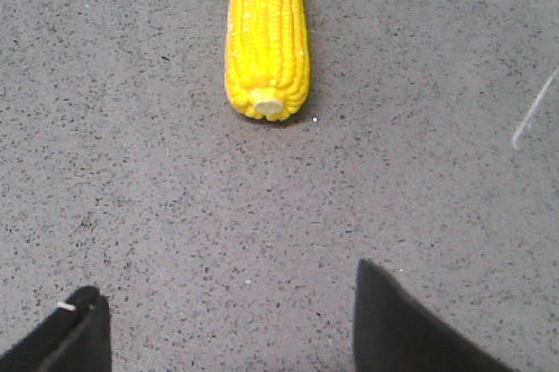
How much should the hand move in the plane normal to the approach direction to point right at the corn?
Answer:
Right by 0.021m, then up by 0.038m.
What's the distance to the corn from the camera position?
Answer:
Approx. 0.335m.
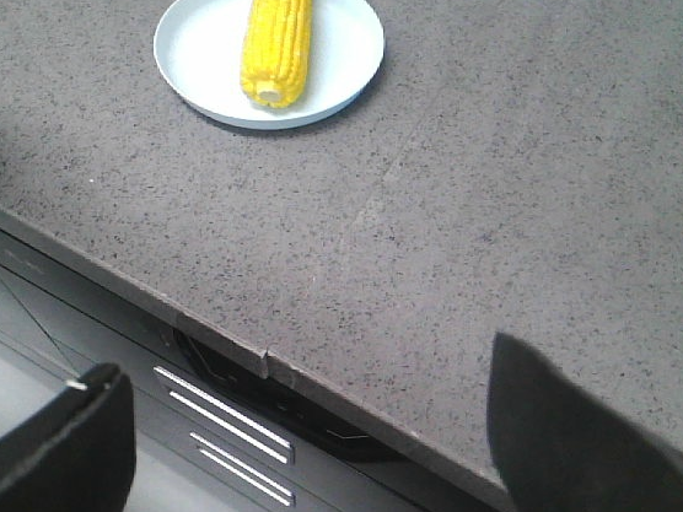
How much should the hand move in the plane normal to the approach direction to point right at the plate at x=202, y=50?
Answer:
Left by 0.090m, then up by 0.039m.
What's the distance to the plate at x=202, y=50 from the camera position?
Answer:
Approx. 0.501m.
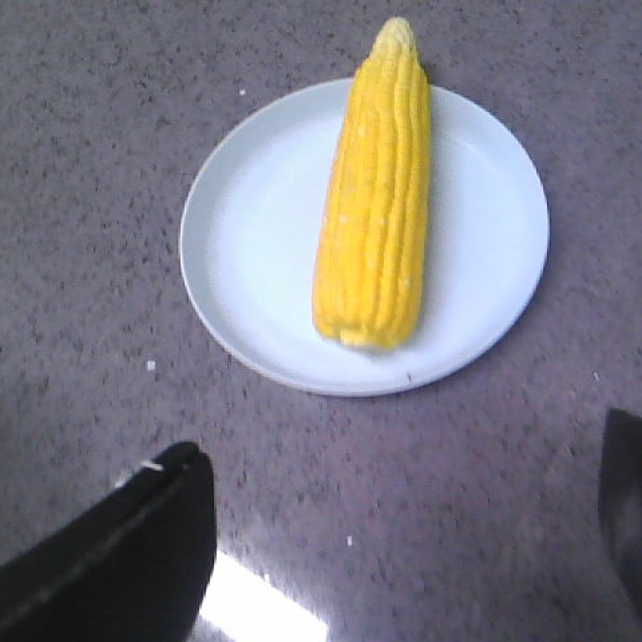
How much should the hand move in the plane normal to the approach direction to point right at the corn?
Answer:
Left by 0.014m, then up by 0.012m.
What's the distance to the plate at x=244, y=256 from the camera position?
Answer:
Approx. 0.346m.
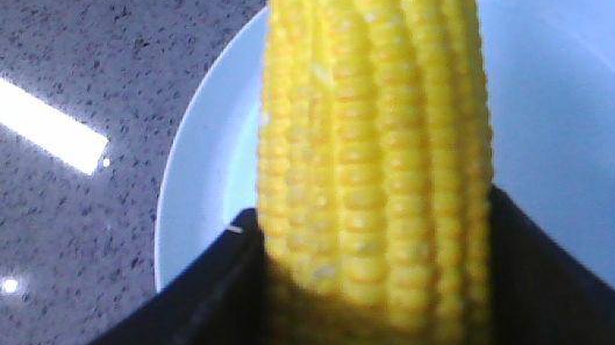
How much should the hand move in the plane normal to the approach direction to point right at the corn?
Answer:
Left by 0.002m, then up by 0.038m.
What's the distance to the plate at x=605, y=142 from the camera position?
Answer:
Approx. 0.183m.
